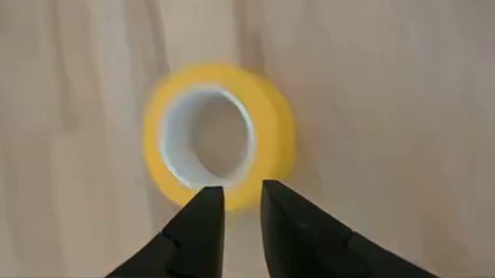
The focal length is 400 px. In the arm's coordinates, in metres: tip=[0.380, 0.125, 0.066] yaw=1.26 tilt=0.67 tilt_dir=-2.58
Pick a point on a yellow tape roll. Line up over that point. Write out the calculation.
Yellow tape roll: pixel (219, 142)
Where the gripper would land: (307, 181)
Gap right in the image ~ -0.041 m
Gap up in the image ~ 0.016 m
Image right, in the arm's axes = (cos(yaw), sin(yaw)) = (cos(1.26), sin(1.26)) = (0.306, 0.952)
Image up, in the arm's axes = (-sin(yaw), cos(yaw)) = (-0.952, 0.306)
Move = gap right * image right + gap up * image up = -0.041 * (0.306, 0.952) + 0.016 * (-0.952, 0.306) = (-0.028, -0.034) m
New position = tip + move = (0.380, 0.125) + (-0.028, -0.034) = (0.352, 0.091) m
Length of the move = sqrt((-0.028)**2 + (-0.034)**2) = 0.044 m
Lined up already (within 0.02 m)? 0.044 >= 0.02, so no
